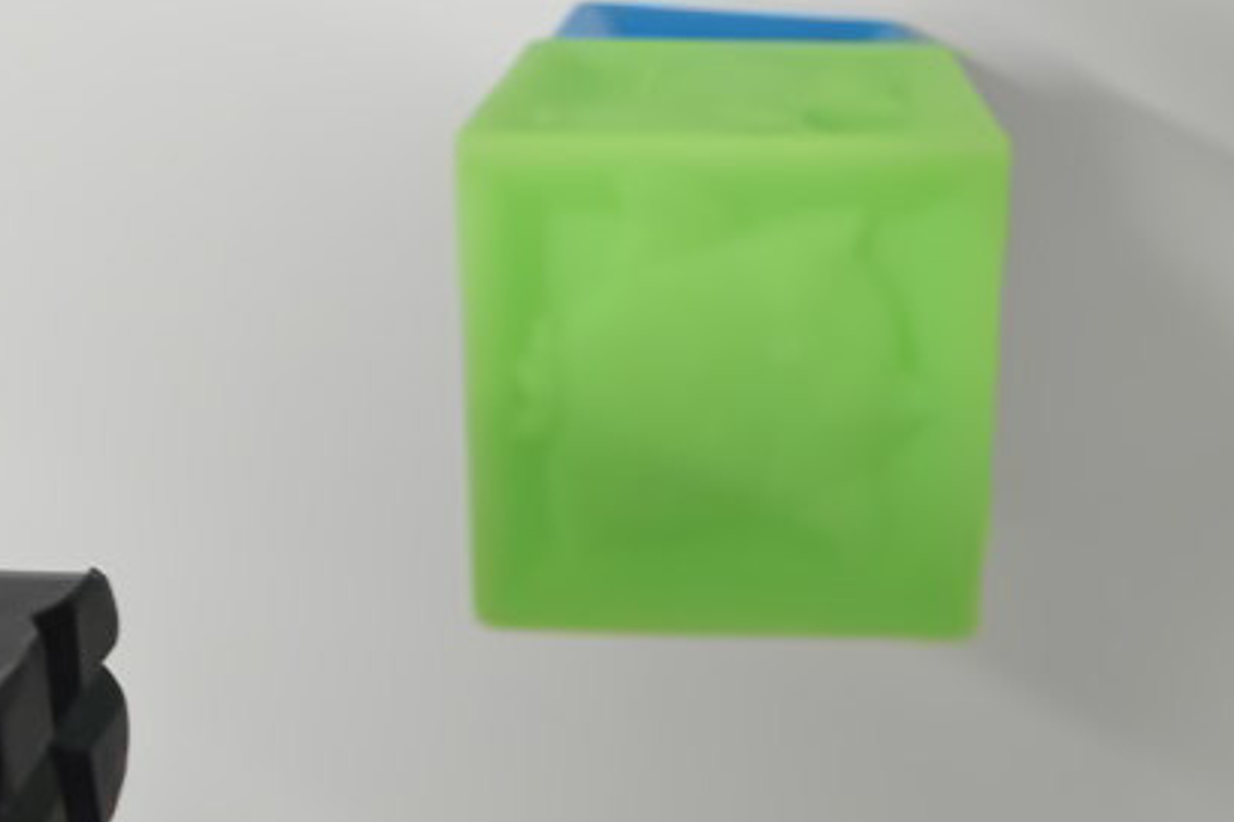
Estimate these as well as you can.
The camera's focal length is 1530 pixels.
Give me the width of the green cube, please. Use cm.
5.3 centimetres.
Distance of the green cube from the lens (cm)?
15.2 centimetres.
